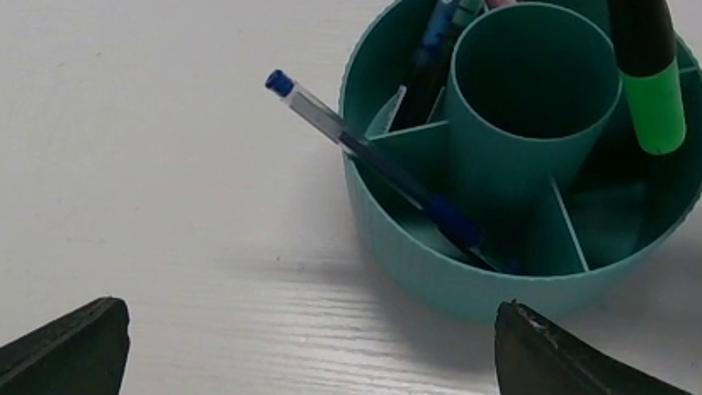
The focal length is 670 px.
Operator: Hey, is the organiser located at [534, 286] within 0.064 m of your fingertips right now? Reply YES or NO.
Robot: NO
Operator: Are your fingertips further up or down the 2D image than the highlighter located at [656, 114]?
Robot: In the 2D image, the fingertips appear further down.
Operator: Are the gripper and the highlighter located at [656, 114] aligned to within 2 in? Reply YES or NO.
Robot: NO
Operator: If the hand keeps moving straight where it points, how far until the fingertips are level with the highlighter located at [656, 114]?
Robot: 7.9 cm ahead.
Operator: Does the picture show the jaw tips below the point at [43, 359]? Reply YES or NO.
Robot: NO.
